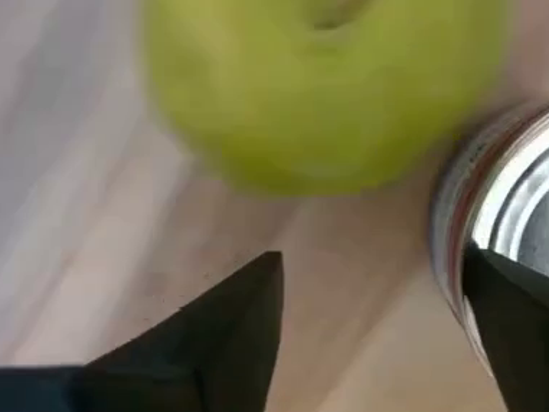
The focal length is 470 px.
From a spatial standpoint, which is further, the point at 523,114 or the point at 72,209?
the point at 72,209

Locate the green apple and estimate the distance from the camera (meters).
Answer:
(324,48), 0.069 meters

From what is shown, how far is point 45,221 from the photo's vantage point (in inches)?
5.71

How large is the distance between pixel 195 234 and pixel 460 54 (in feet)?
0.312

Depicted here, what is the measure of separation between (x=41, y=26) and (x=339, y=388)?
5.42 inches

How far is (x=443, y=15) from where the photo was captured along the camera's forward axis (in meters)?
0.068

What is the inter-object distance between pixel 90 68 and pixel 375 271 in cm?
10.0

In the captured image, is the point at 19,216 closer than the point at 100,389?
No

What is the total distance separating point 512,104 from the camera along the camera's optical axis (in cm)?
12.9

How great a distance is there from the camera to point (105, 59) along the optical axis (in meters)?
0.134

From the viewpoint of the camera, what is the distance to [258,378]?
87 millimetres

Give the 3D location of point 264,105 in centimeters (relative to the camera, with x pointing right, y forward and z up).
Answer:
(-0.1, 7.2, 1.5)

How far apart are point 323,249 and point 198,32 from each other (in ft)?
0.282

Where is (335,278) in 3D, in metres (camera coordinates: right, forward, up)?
(0.019, 0.144, -0.022)

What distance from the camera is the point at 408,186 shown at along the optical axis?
136 mm

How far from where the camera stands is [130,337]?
0.152 meters

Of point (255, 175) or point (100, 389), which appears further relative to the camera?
point (255, 175)

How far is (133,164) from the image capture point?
140mm
